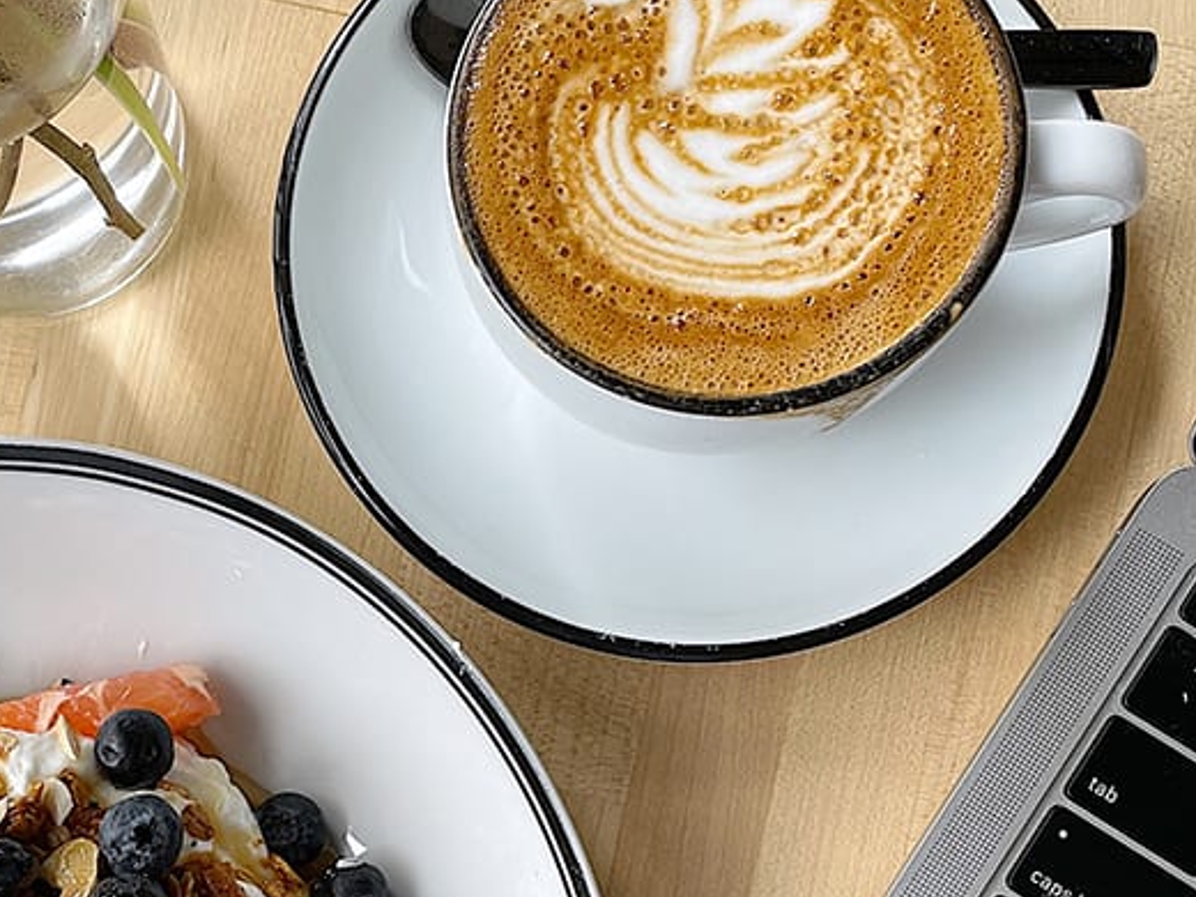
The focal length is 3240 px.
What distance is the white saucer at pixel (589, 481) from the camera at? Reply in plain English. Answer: The white saucer at pixel (589, 481) appears at a camera distance of 54.3 centimetres.
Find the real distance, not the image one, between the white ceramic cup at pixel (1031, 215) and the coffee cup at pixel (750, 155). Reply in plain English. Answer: The 3D distance between the white ceramic cup at pixel (1031, 215) and the coffee cup at pixel (750, 155) comes to 4.5 centimetres.
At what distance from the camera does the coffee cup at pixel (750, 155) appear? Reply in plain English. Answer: The coffee cup at pixel (750, 155) appears at a camera distance of 51.4 centimetres.
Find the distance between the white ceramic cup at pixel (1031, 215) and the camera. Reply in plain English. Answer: Looking through the camera, the white ceramic cup at pixel (1031, 215) is about 50.9 centimetres away.
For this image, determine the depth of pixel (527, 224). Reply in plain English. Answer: The camera is separated from pixel (527, 224) by 51.4 centimetres.
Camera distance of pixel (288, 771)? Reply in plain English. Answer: From where the picture was taken, pixel (288, 771) is about 55.3 centimetres away.
